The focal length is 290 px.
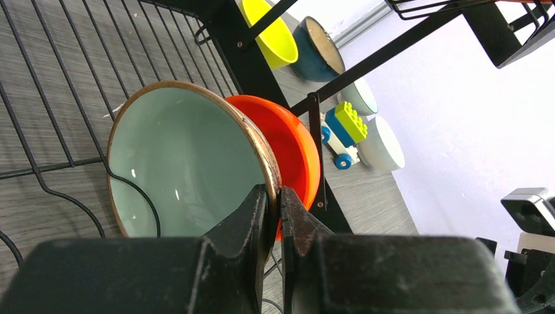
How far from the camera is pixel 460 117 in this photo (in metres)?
0.679

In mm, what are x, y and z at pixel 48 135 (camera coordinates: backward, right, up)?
(-181, -145, 14)

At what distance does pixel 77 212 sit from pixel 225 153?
0.098 meters

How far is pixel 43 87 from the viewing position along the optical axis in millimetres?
191

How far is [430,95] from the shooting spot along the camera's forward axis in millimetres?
718

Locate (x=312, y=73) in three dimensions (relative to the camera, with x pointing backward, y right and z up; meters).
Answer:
(-0.514, 0.062, 0.149)

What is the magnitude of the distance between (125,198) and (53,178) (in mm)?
42

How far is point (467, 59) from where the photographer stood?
67.4 cm

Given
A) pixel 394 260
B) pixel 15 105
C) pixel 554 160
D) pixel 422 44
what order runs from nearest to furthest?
pixel 394 260 → pixel 15 105 → pixel 554 160 → pixel 422 44

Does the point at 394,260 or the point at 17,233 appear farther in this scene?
the point at 17,233

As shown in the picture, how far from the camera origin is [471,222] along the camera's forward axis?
66.3 cm

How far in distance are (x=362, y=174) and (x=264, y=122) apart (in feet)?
1.382

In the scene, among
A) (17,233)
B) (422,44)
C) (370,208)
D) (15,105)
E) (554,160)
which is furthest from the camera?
(422,44)

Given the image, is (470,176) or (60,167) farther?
(470,176)

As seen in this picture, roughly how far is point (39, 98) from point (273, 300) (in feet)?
0.790

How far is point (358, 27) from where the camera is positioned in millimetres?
819

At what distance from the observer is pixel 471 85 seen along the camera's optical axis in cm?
66.9

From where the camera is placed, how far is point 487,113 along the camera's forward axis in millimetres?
649

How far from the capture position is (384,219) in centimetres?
56.8

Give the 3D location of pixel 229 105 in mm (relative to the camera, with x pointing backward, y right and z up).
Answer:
(-136, -22, 24)

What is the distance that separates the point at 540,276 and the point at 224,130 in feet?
0.967

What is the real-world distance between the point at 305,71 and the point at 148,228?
40.7 cm
